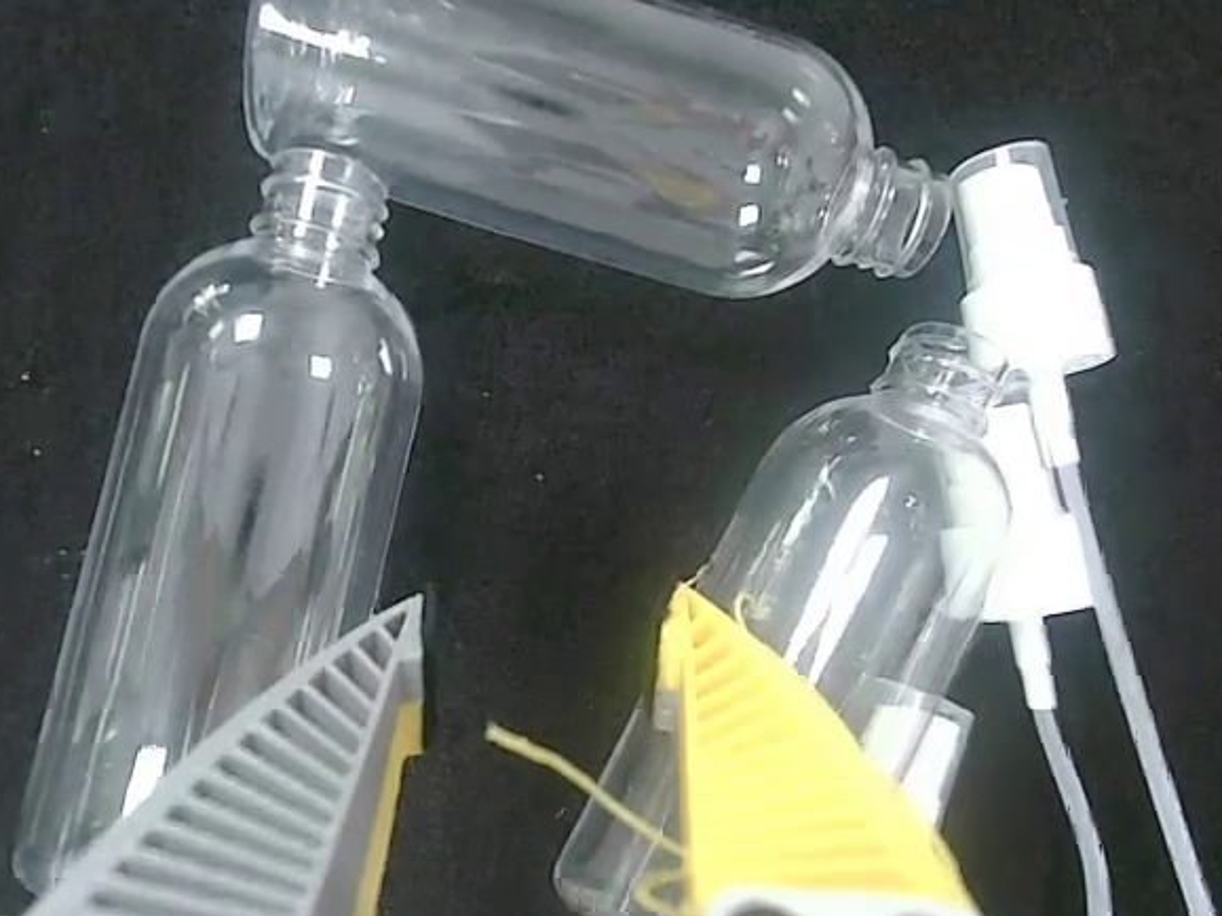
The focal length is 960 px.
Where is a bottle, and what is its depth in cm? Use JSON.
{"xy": [273, 402], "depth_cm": 13.5}
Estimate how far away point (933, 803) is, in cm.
16.1
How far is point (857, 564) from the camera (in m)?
0.145
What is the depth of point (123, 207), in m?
0.167
